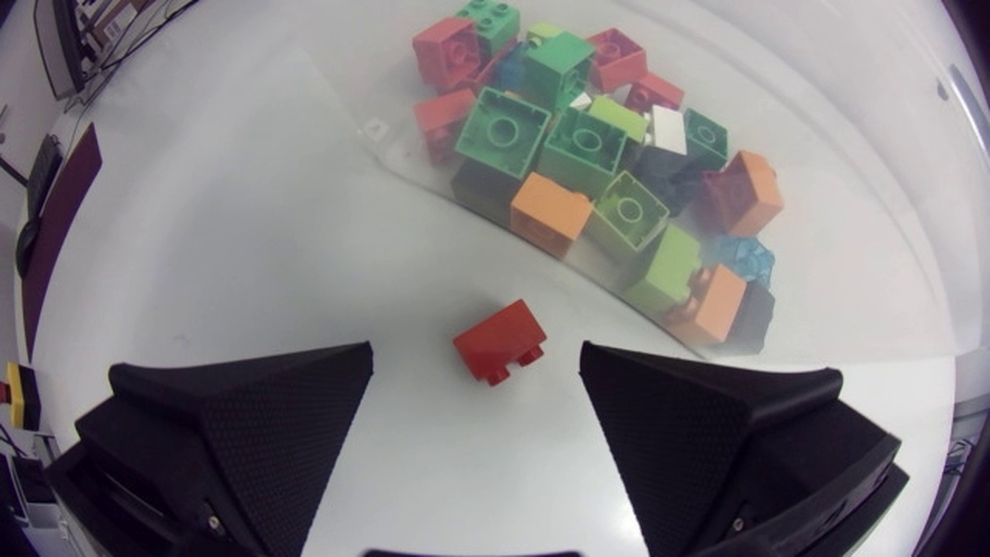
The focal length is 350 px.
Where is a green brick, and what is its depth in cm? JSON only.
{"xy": [585, 141], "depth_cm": 7.7}
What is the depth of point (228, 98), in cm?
23.1
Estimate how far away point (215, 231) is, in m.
0.18
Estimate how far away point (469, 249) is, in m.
0.18
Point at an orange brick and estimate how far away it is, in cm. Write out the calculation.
Position in the image: (551, 209)
Edges: (515, 195), (578, 231)
Size in the image = √((578 − 515)² + (231 − 195)²) = 73 px
True size ≈ 2.7 cm
Depth = focal length × true size ÷ size in the image = 350 × 2.7 ÷ 73 = 12.9 cm
